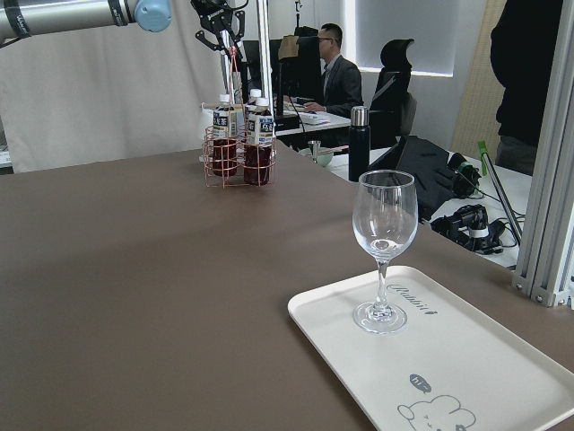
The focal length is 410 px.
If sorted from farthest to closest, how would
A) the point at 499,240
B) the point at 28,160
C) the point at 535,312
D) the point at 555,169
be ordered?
the point at 28,160, the point at 499,240, the point at 535,312, the point at 555,169

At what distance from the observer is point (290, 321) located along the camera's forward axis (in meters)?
0.567

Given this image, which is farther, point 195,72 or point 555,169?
point 195,72

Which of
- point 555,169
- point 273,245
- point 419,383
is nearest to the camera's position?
point 419,383

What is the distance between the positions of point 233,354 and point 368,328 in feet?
0.576

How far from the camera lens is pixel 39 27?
789 millimetres

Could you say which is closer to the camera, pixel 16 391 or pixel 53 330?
pixel 16 391

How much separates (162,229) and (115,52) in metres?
1.361

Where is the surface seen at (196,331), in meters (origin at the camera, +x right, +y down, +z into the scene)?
(-0.122, 0.158, 0.557)

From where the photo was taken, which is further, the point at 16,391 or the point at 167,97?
the point at 167,97

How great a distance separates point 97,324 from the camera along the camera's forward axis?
0.581 m

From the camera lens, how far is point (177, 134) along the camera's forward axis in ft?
6.723

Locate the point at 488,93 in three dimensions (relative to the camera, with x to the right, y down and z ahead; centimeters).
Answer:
(129.2, -77.6, 267.3)

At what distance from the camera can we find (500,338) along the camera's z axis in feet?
1.673

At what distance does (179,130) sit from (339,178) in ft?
3.886

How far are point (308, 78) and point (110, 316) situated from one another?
1935 mm

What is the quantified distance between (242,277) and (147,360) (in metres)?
0.212

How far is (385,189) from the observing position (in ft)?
1.492

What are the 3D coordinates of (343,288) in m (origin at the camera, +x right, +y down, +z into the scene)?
(0.083, 0.112, 0.625)

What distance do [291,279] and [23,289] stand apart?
1.439 ft

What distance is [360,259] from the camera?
0.714 metres

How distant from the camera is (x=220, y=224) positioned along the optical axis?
880 millimetres

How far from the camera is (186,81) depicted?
1.981 meters
